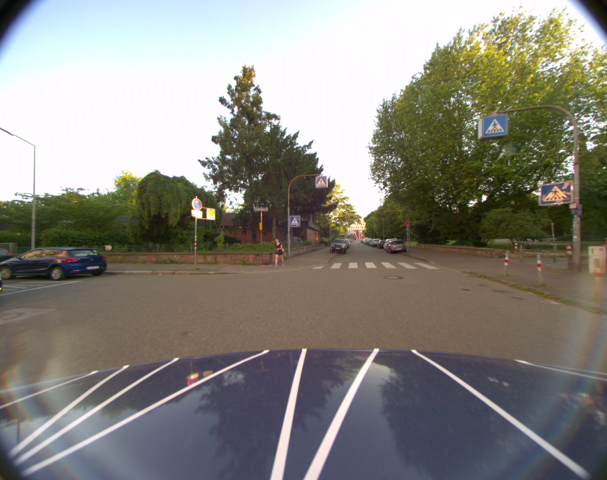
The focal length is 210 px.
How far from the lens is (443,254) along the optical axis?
58.2 feet

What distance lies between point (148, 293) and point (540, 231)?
2019 cm

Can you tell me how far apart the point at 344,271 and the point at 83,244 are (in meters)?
20.5

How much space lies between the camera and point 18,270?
30.1 feet

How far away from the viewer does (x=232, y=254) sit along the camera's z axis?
1272 cm

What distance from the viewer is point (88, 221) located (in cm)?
1808

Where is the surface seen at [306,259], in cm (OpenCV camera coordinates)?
(15, 136, 1738)

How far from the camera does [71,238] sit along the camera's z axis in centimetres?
1625

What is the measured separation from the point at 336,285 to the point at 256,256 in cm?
634

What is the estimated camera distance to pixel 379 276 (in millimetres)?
9168

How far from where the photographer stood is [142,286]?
26.1 feet

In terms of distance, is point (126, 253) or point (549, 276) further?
point (126, 253)

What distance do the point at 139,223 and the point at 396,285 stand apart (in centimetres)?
1525

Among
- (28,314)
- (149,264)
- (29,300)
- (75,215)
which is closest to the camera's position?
(28,314)

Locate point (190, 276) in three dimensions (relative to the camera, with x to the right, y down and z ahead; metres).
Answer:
(-5.43, 1.61, 10.10)

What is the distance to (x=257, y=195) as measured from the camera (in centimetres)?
1787

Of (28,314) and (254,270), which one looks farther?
(254,270)

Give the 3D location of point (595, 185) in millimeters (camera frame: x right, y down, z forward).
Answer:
(19934, -3931, 14624)

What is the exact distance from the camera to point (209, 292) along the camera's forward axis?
22.7ft

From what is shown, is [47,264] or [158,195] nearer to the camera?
[47,264]

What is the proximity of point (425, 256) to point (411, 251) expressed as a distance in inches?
263

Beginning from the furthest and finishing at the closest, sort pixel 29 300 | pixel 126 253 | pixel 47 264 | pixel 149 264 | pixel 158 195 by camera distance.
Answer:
pixel 126 253 → pixel 149 264 → pixel 158 195 → pixel 47 264 → pixel 29 300

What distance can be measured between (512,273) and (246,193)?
16007 millimetres
